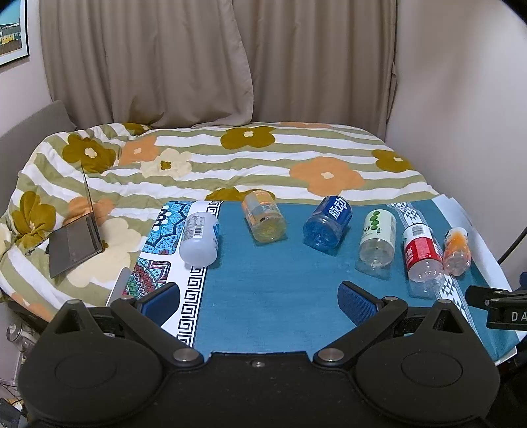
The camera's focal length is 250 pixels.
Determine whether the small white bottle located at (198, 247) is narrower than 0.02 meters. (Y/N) N.
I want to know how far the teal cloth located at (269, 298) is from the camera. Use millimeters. The depth is 345 millimeters.
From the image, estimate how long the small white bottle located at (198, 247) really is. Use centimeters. It comes to about 8.8 centimeters.
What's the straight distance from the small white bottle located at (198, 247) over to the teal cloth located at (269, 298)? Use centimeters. I get 12.7 centimeters.
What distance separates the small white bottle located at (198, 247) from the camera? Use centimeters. Depth: 35.3 centimeters.
